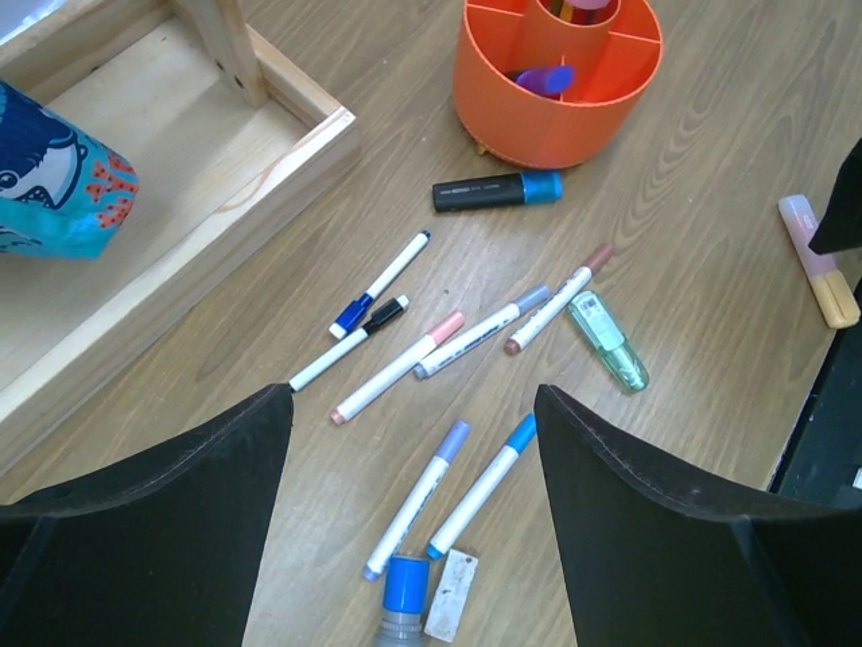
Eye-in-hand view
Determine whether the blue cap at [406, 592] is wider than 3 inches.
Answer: Nope
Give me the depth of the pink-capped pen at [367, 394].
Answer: I'd say 15.1 inches.
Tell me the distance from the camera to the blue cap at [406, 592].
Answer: Maybe 13.0 inches.
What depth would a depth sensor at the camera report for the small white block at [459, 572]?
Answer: It's roughly 13.8 inches from the lens.
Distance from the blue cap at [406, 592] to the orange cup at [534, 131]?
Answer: About 12.9 inches, straight-line.
